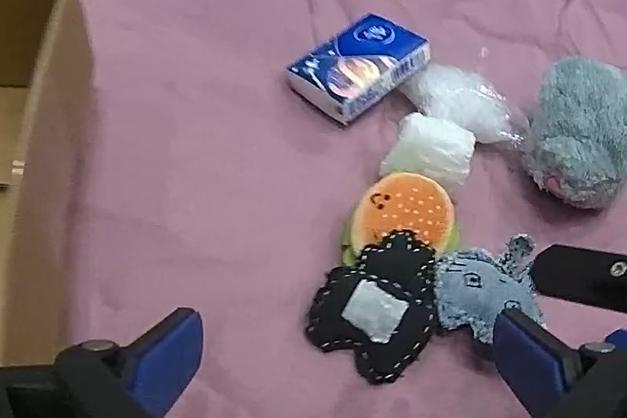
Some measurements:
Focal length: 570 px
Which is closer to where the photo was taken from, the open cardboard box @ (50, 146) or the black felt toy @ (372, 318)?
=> The closer one is the open cardboard box.
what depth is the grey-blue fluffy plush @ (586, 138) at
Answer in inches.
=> The camera is 11.2 in from the grey-blue fluffy plush @ (586, 138).
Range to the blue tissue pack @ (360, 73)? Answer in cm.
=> About 31.6 cm from the camera.
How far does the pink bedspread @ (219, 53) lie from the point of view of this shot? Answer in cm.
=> 34.2 cm from the camera.
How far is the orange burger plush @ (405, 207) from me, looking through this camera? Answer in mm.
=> Its depth is about 274 mm.
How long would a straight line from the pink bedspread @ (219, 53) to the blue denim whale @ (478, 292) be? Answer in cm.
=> Just about 21.0 cm.
